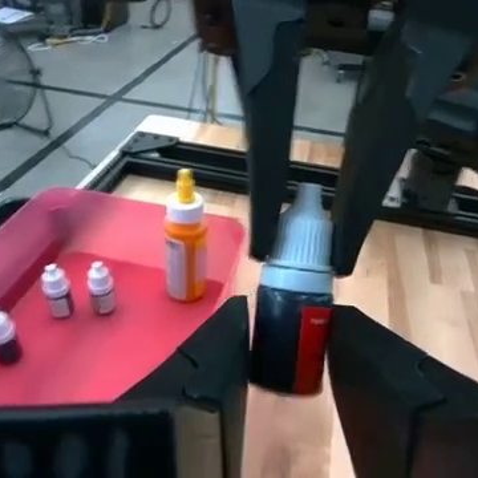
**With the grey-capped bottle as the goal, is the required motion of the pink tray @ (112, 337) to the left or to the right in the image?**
right

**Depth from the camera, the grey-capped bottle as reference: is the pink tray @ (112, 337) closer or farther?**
farther

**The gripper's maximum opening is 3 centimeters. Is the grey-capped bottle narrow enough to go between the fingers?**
yes

